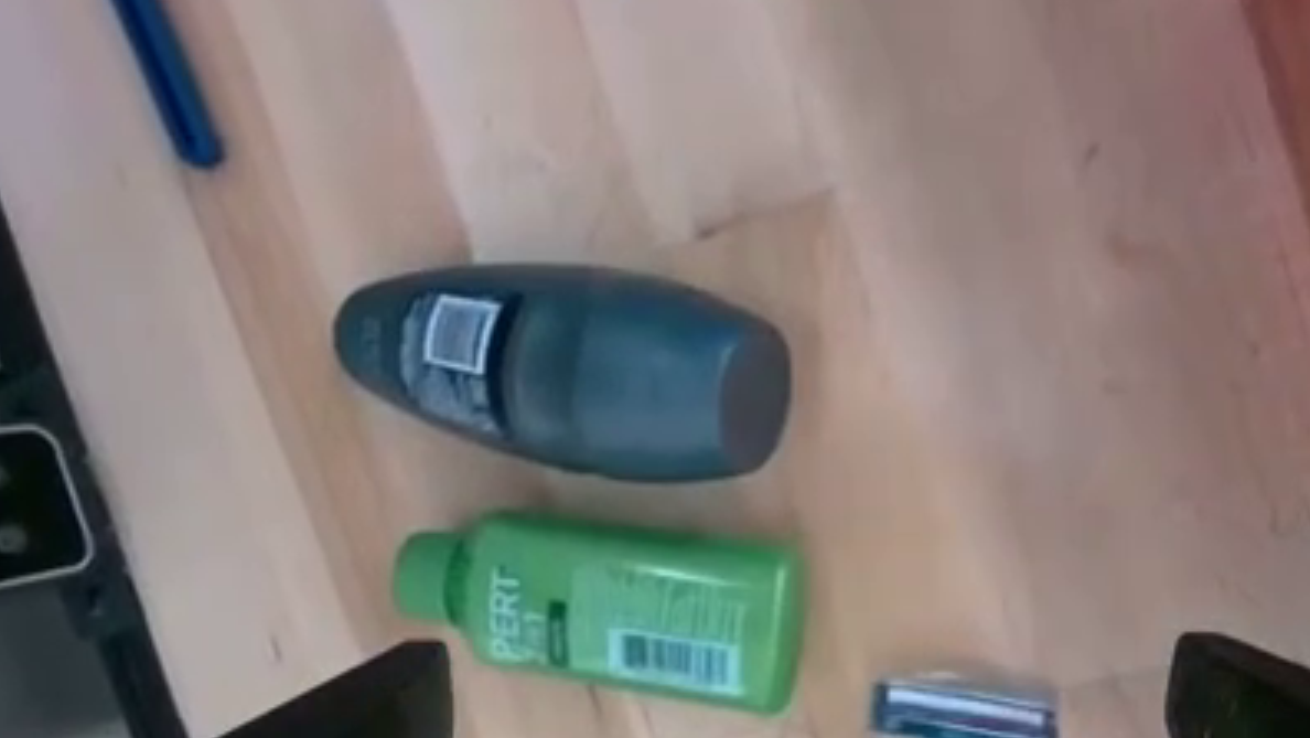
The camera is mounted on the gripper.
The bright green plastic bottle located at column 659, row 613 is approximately 35 millimeters in width.
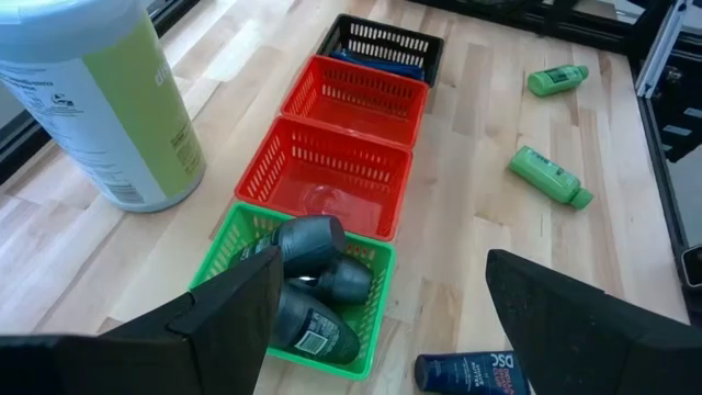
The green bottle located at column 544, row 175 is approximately 34 millimeters in width.
